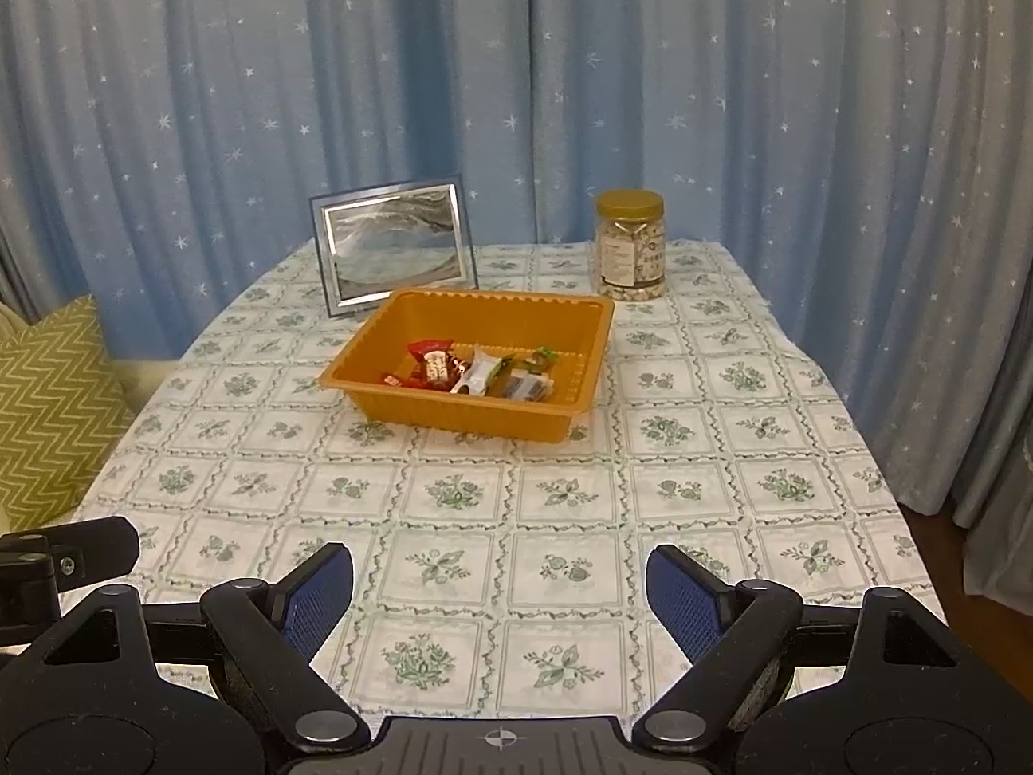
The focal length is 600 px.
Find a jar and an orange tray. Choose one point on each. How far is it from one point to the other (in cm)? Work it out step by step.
Jar: at (631, 218), depth ≈ 74.5 cm
Orange tray: at (499, 322), depth ≈ 70.3 cm
Offset in the image plane ≈ 22.9 cm
Depth offset = 74.5 - 70.3 = 4.2 cm
Distance = sqrt(offset in the image plane^2 + depth offset^2) = sqrt(22.9^2 + 4.2^2) = 23.3 cm
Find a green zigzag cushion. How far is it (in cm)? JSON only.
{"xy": [47, 411], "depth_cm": 93.2}
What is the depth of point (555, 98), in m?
0.885
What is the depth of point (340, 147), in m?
0.987
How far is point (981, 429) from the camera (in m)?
1.161
